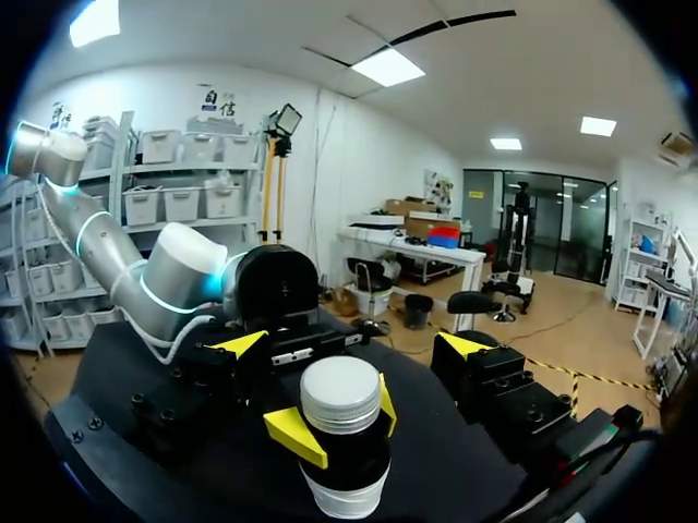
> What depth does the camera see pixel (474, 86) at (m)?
1.84m
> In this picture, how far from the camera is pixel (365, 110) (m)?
2.75m
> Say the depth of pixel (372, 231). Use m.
2.26m
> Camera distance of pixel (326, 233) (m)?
2.72m
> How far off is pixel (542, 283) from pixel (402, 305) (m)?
2.95m
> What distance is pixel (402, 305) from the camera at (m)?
2.48m
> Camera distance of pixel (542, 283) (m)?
3.13m
